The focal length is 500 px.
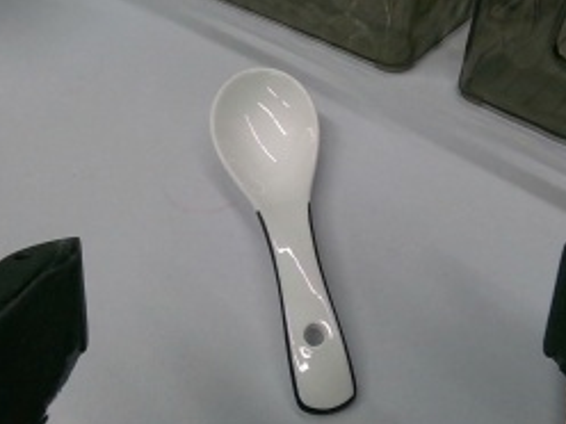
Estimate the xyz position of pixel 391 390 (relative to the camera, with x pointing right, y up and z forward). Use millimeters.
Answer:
(30, -50, 139)

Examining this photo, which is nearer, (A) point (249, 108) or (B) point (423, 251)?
(B) point (423, 251)

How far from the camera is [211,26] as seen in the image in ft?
0.908

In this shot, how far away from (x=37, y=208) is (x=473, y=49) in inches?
7.36

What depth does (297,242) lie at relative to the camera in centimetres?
17.4

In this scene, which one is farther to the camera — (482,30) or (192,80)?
(192,80)

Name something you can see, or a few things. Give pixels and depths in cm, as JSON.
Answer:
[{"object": "white ceramic spoon", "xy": [286, 208], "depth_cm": 18.5}]

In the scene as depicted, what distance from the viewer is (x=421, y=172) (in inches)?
7.51

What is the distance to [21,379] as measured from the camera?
65 mm

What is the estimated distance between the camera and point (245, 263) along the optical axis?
0.171 m

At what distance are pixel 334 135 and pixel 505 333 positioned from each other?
0.333 feet

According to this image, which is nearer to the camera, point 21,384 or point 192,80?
point 21,384

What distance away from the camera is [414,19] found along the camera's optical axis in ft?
0.710

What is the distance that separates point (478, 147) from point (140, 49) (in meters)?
0.182

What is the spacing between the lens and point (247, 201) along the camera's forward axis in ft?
0.622

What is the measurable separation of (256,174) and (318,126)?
3.1 centimetres

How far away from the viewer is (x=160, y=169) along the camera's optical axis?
0.206 meters

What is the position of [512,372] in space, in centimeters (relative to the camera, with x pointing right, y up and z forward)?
(6.4, -4.5, 13.9)
